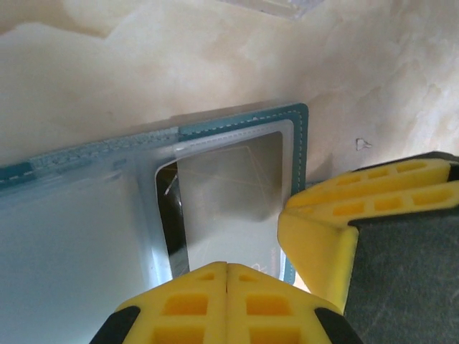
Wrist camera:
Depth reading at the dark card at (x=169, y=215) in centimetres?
10.0cm.

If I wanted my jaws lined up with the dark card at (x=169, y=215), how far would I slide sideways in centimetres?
Left 2.0cm.

